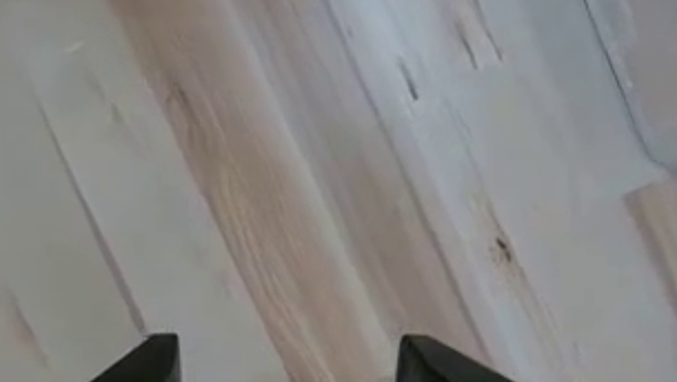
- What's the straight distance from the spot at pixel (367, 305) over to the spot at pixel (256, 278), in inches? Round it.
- 2 in
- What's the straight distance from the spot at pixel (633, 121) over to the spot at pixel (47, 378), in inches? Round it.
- 10 in
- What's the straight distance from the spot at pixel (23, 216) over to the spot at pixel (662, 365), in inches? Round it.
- 11 in
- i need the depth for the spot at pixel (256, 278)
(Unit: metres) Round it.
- 0.29 m
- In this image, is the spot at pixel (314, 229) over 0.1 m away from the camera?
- Yes
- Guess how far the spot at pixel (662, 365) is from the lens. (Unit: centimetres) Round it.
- 32 cm
